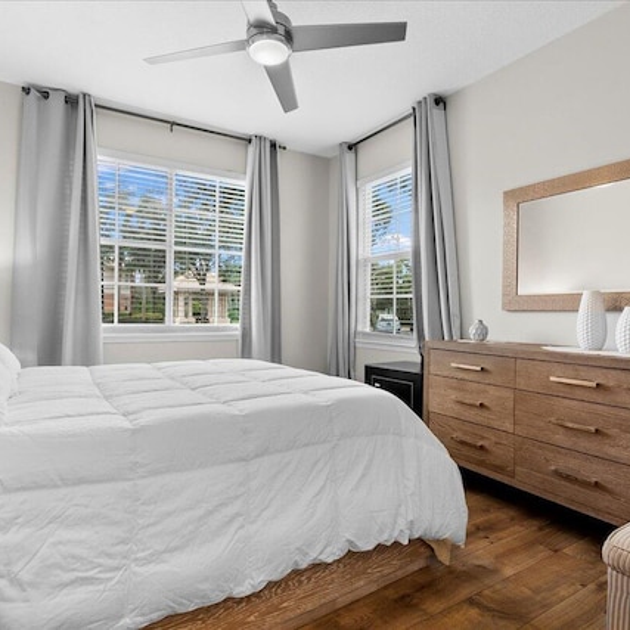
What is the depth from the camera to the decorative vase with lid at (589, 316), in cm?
221.5
